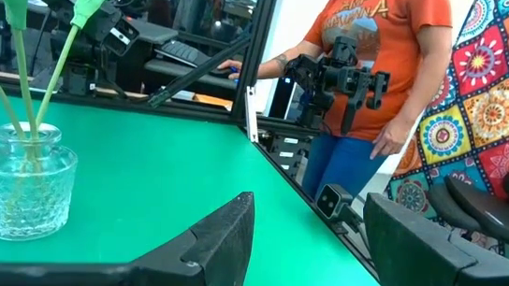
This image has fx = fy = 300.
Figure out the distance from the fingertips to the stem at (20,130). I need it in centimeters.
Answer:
27.9 cm
